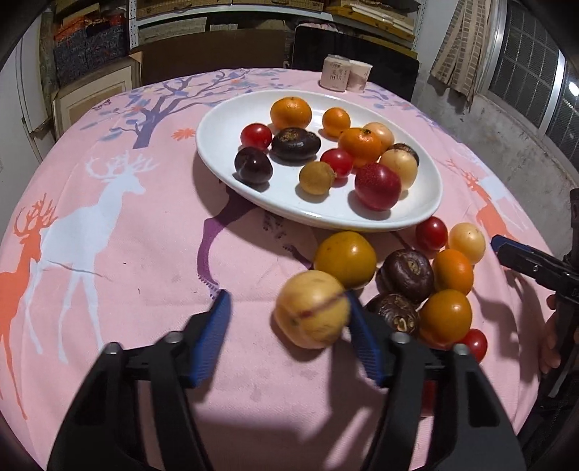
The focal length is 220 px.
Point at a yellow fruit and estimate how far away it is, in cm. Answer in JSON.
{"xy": [312, 304], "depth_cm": 9.7}
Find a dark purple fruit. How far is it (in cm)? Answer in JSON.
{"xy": [254, 167], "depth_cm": 15.6}
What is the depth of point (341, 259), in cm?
11.6
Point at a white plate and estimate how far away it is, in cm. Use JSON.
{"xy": [340, 210], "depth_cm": 17.2}
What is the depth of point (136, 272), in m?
0.124
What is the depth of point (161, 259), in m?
0.134
